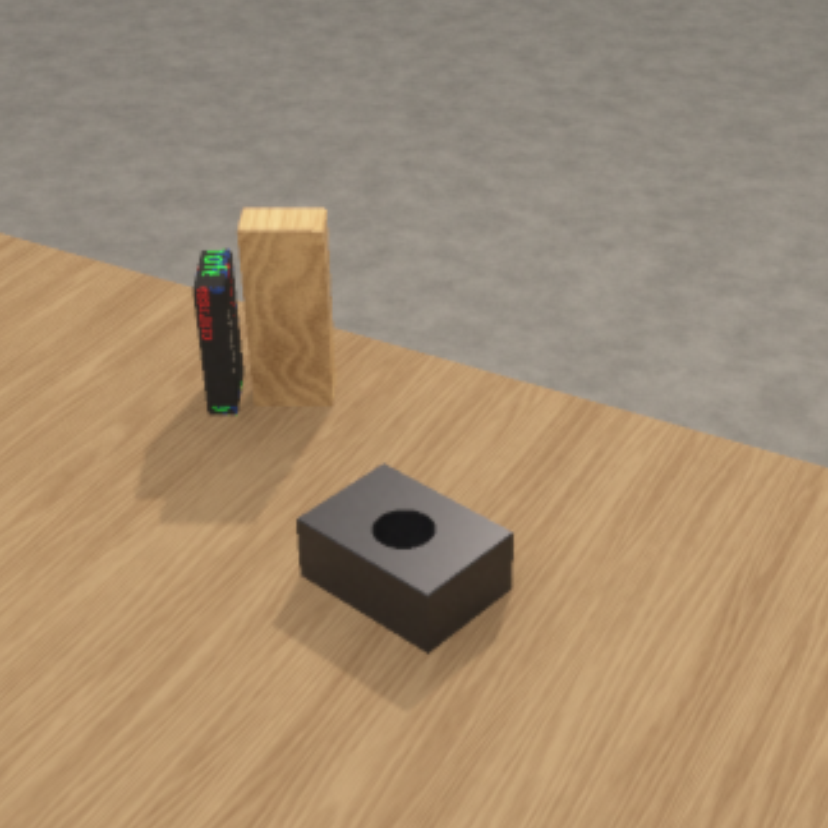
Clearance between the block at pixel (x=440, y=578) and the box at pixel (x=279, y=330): 3 inches
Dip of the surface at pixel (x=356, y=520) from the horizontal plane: 0°
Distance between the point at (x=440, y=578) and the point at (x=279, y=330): 7 inches
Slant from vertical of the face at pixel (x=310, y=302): 0°
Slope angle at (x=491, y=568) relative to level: 89°
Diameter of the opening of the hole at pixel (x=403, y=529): 1 inch
